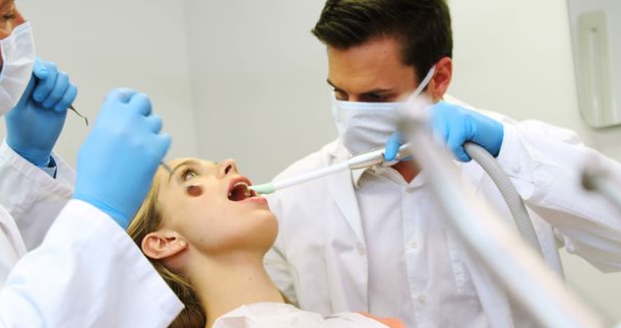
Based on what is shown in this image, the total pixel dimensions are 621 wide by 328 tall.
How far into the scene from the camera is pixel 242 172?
323 cm

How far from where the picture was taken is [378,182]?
6.66ft

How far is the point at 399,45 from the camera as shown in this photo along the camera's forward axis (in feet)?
6.29

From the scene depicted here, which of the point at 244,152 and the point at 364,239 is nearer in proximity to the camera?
the point at 364,239

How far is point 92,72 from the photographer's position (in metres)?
3.19

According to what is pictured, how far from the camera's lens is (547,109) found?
96.0 inches

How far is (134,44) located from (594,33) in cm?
171

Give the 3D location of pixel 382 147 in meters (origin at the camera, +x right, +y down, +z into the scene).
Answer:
(0.15, -0.03, 1.88)

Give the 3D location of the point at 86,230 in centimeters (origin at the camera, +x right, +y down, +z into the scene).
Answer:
(-27, 8, 111)

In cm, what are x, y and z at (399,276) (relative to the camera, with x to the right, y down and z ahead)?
(19, 24, 193)

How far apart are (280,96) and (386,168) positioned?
1195mm

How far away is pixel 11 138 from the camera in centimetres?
170

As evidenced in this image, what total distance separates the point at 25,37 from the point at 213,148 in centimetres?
197

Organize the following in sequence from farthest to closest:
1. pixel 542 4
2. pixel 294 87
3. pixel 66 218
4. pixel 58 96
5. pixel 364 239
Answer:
1. pixel 294 87
2. pixel 542 4
3. pixel 364 239
4. pixel 58 96
5. pixel 66 218

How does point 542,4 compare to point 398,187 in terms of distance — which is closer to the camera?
point 398,187

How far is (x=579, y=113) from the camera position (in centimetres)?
235

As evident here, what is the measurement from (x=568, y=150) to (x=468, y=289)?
14.9 inches

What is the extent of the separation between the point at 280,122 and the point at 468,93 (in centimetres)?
77

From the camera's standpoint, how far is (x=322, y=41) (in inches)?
78.3

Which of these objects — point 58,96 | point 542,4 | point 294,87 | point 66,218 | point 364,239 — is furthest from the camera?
point 294,87

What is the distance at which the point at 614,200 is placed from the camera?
1.75 ft

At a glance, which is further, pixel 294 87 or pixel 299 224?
pixel 294 87

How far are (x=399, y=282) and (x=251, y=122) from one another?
1.42 m
